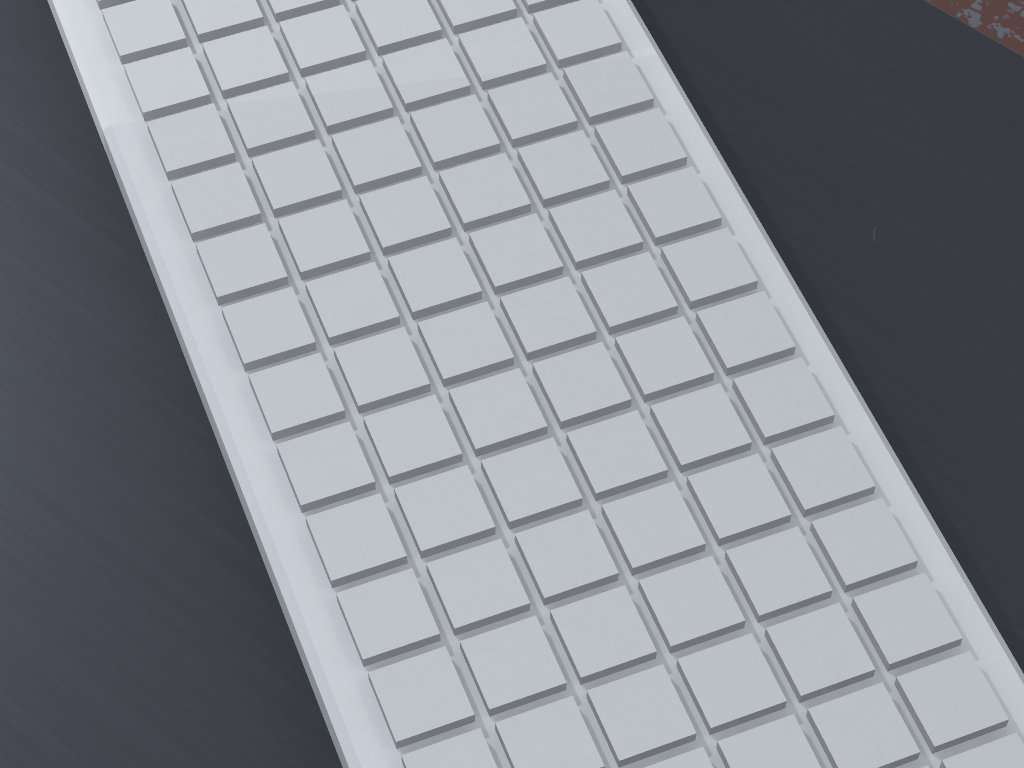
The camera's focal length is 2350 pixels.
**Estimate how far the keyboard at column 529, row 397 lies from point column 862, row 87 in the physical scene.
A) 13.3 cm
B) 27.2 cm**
A

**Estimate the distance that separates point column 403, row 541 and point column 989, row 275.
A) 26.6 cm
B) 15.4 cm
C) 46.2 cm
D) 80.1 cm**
B

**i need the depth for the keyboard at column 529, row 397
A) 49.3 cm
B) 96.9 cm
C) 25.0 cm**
A

